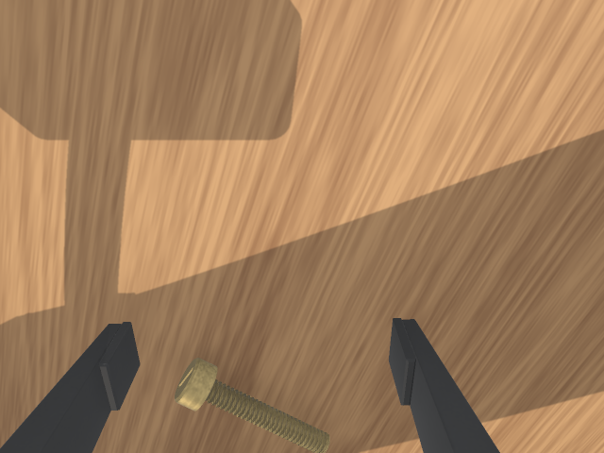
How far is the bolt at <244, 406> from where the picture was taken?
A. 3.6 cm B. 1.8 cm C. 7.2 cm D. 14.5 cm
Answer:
D. 14.5 cm
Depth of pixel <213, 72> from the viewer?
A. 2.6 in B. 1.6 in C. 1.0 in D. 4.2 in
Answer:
D. 4.2 in
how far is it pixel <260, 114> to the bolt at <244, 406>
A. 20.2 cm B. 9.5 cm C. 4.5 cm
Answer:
B. 9.5 cm
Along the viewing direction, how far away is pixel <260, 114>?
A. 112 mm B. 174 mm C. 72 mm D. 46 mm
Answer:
A. 112 mm
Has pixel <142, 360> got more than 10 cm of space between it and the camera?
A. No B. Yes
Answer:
B. Yes
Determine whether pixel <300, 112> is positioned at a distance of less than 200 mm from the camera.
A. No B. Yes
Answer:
B. Yes
